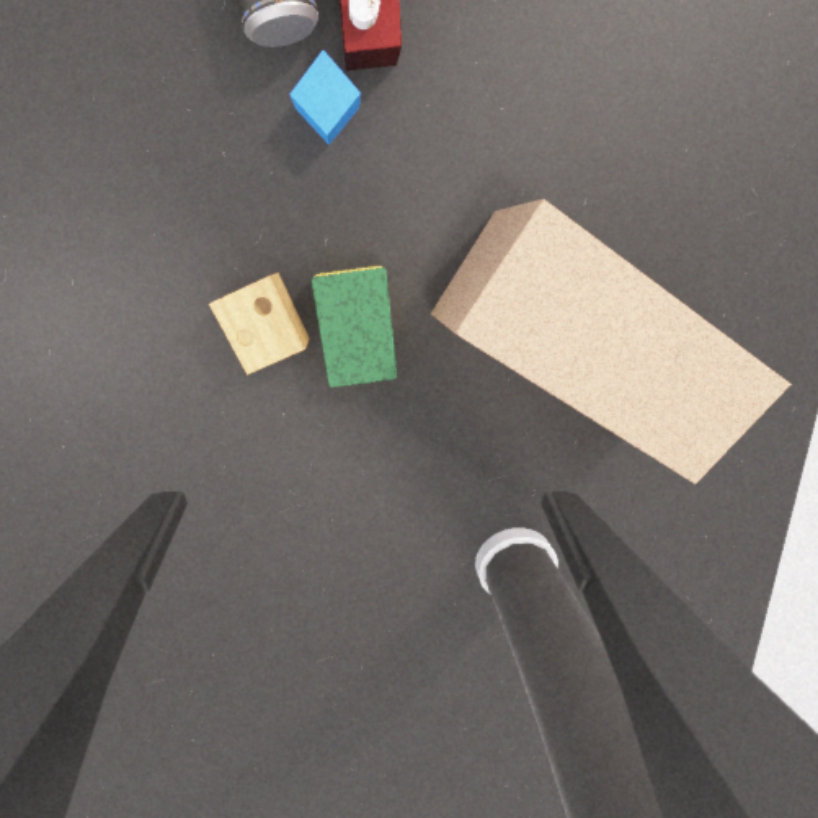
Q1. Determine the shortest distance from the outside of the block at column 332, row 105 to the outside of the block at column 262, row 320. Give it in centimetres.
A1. 11

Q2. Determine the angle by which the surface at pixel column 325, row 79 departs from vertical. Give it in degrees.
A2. 90

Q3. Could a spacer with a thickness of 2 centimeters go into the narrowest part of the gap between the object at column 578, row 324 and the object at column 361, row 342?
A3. Yep.

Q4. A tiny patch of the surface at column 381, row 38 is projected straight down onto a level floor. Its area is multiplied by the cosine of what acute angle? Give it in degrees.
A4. 1

